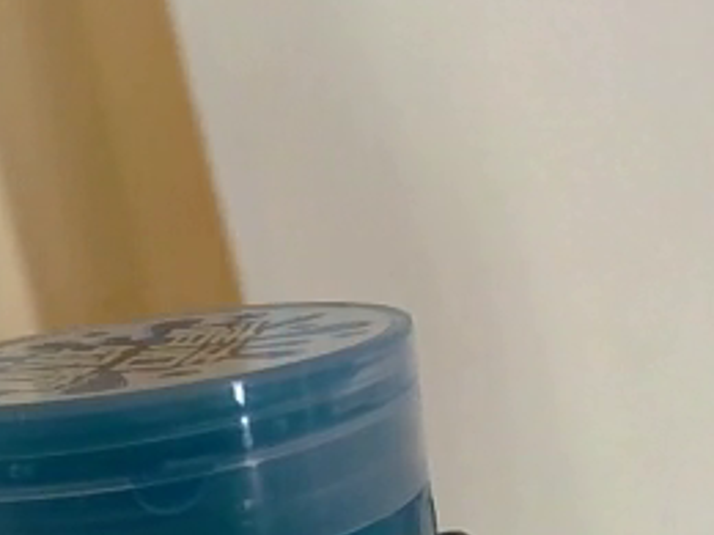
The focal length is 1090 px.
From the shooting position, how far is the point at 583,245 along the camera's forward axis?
0.242 meters

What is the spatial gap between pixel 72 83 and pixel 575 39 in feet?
0.377

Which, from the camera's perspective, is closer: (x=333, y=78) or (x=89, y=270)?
(x=333, y=78)

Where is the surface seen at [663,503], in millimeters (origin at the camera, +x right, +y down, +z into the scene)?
(66, 52, 240)

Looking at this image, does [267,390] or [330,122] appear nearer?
[267,390]

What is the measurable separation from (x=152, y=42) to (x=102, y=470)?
19.6cm

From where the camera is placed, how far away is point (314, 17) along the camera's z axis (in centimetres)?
21.5

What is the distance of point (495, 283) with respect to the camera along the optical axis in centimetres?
22.7

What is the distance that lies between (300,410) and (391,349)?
15mm

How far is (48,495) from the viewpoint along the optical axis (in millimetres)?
93

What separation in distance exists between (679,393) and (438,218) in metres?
0.073

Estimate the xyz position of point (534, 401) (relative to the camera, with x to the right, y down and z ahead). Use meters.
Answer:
(0.036, 0.028, 0.226)

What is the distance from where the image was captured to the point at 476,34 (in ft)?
0.777

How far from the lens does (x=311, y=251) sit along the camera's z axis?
20.4 cm

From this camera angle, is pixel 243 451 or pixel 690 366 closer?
pixel 243 451

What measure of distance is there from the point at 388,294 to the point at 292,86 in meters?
0.043

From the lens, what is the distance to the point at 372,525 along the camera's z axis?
0.105 m

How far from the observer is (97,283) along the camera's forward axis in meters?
0.254

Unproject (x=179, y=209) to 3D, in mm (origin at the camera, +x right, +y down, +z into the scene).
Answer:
(-44, -14, 267)

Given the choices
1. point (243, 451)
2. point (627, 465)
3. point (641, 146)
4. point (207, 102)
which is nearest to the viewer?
point (243, 451)

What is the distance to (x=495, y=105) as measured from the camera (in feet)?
0.774

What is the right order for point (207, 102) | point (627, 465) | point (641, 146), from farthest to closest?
1. point (641, 146)
2. point (627, 465)
3. point (207, 102)

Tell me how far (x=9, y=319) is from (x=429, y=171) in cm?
10.0
